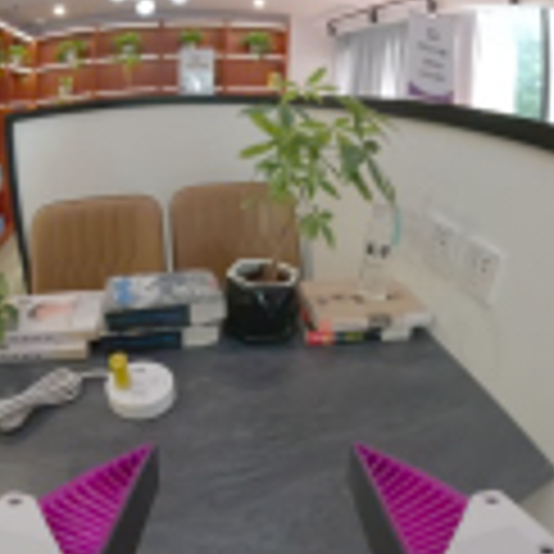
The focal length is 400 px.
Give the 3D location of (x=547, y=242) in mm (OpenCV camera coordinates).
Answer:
(386, -52, 466)

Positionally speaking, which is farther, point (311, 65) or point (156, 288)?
point (311, 65)

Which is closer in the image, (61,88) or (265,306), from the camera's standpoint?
(265,306)

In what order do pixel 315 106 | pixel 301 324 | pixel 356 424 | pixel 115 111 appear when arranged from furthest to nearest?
pixel 115 111
pixel 315 106
pixel 301 324
pixel 356 424

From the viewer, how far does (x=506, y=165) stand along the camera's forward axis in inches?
20.71

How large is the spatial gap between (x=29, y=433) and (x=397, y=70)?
3.688m

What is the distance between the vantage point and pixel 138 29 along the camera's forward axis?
3870 mm

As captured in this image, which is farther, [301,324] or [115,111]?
[115,111]

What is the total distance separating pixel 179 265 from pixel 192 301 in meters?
0.558

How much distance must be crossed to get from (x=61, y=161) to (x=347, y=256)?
3.998 feet

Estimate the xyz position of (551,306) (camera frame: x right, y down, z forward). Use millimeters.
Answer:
(394, 37, 464)

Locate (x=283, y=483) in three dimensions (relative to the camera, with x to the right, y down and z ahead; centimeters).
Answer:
(1.2, 24.7, 43.3)

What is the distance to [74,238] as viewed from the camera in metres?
1.055

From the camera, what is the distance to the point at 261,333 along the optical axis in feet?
2.255

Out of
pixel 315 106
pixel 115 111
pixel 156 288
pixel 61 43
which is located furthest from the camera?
pixel 61 43

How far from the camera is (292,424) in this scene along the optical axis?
52.6 centimetres

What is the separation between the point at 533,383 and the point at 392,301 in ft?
1.115

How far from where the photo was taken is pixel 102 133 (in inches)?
57.24

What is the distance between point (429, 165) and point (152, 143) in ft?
3.932

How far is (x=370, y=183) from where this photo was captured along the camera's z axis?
990mm

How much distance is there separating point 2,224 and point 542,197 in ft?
13.742

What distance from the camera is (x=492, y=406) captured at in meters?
0.558

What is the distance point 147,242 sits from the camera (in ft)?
3.639
